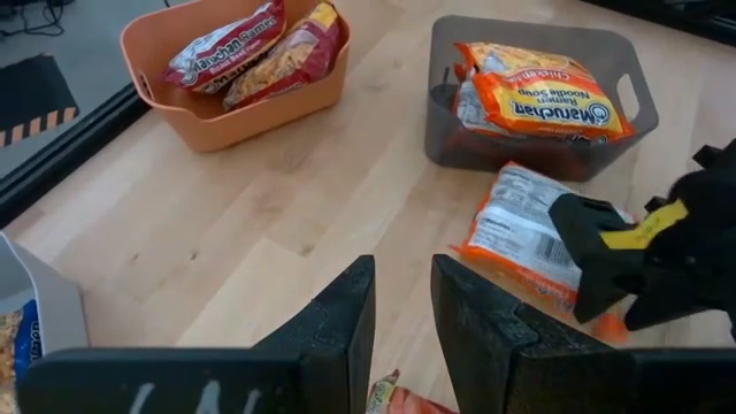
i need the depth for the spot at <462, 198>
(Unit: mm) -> Roughly 360 millimeters.
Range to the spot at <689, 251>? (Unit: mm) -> Roughly 211 millimeters.
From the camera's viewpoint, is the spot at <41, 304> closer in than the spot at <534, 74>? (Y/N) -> Y.
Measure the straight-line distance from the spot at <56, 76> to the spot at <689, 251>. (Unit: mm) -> Roughly 2095 millimeters.
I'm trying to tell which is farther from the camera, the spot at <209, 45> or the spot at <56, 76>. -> The spot at <56, 76>.
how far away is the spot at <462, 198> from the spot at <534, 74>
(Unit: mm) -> Roughly 129 millimeters.
